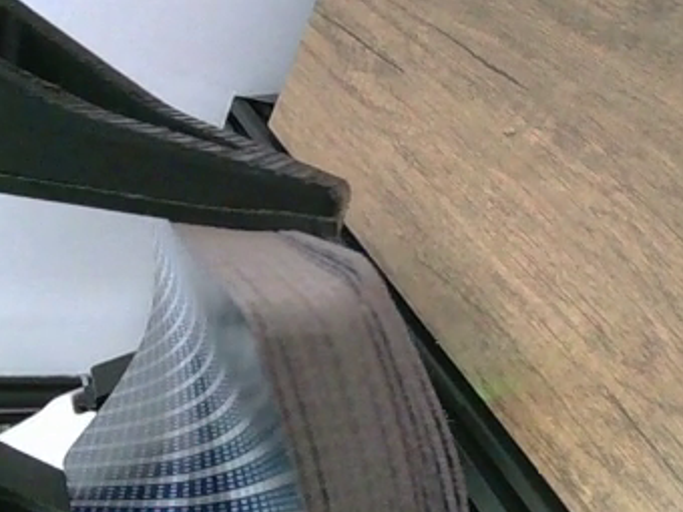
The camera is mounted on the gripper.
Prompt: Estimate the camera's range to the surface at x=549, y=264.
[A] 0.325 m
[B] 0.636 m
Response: A

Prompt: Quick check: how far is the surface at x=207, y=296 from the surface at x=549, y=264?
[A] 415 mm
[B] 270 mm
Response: B

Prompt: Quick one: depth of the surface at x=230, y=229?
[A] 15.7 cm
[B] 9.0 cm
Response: B

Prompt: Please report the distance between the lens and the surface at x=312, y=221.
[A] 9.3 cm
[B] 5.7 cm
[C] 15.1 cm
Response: A

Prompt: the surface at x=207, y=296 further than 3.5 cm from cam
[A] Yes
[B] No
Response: A

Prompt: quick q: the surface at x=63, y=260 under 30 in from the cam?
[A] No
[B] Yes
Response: B

